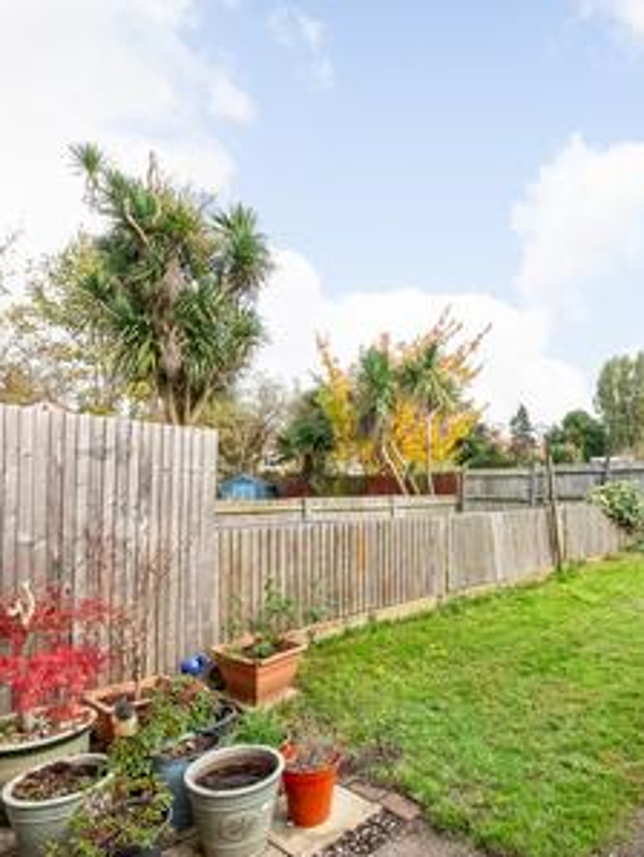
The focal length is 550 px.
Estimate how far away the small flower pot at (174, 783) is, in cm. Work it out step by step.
Edge pixels: (210, 732), (175, 832)
True size: about 43.0 cm
Size in pixels = sqrt((210 - 175)^2 + (832 - 732)^2) = 106 px
Depth = focal length * true size / size in pixels = 550 * 43.0 / 106 = 223.1 cm
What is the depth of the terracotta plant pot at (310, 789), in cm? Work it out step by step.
Edge pixels: (310, 764), (310, 829)
True size: about 26.7 cm
Size in pixels = 829 - 764 = 65 px
Depth = focal length * true size / size in pixels = 550 * 26.7 / 65 = 225.9 cm
